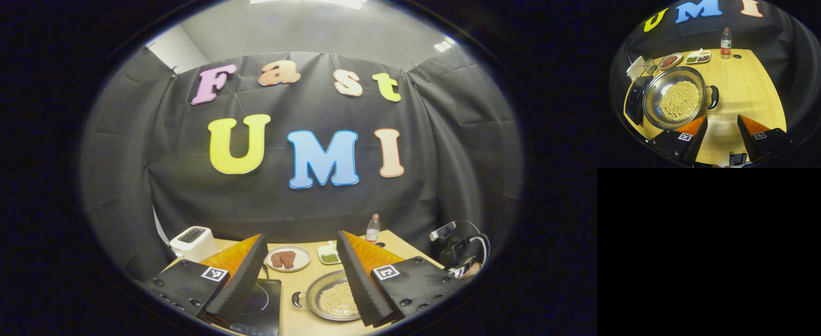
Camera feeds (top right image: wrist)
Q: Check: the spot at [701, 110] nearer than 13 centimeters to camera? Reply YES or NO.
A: NO
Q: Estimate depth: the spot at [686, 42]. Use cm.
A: about 50.7 centimeters
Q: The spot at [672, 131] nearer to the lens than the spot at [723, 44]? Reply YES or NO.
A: YES
